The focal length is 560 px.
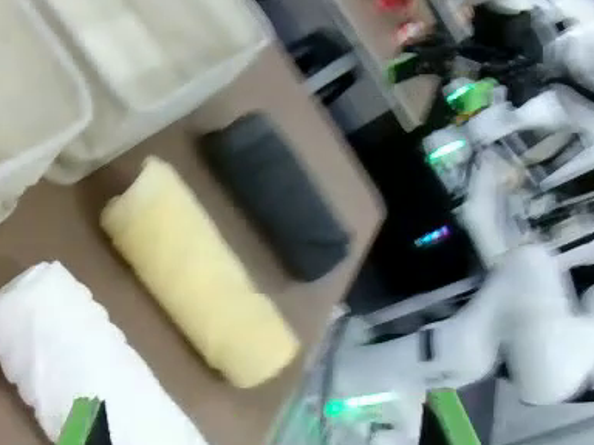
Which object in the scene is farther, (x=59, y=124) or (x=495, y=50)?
(x=495, y=50)

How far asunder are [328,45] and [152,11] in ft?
6.039

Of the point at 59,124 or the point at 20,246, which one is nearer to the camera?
the point at 59,124

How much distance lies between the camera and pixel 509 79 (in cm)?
53.2

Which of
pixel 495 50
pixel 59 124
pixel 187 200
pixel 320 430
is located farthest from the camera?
pixel 320 430

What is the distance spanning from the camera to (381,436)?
0.884 metres

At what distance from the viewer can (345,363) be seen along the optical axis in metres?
0.909

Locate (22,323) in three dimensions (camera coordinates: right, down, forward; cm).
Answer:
(-16.7, 6.1, 31.1)

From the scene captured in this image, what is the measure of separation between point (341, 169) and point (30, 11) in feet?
2.076

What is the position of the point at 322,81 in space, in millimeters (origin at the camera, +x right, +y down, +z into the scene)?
(89, -476, 1852)

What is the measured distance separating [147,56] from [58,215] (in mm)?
264

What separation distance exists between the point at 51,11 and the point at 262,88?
45.8cm

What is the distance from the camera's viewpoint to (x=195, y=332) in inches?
18.42

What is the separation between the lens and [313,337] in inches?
25.87

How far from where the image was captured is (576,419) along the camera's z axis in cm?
237.5

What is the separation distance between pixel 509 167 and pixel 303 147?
6.518ft

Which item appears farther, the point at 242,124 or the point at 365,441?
the point at 365,441

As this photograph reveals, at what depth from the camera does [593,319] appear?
667 millimetres

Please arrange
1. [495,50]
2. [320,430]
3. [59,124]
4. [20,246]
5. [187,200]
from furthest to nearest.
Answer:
[320,430]
[495,50]
[187,200]
[20,246]
[59,124]

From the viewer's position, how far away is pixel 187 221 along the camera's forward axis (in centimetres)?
45.5

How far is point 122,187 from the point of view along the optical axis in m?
0.506

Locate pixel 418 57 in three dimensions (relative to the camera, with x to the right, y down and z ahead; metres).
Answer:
(0.124, -0.168, 0.547)

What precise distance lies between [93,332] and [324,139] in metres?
0.621
